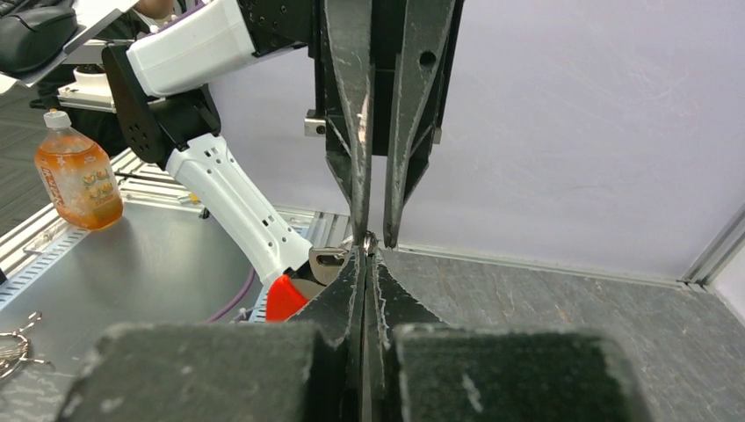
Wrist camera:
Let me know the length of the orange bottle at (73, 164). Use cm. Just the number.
20.1

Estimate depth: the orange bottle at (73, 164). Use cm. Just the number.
59.4

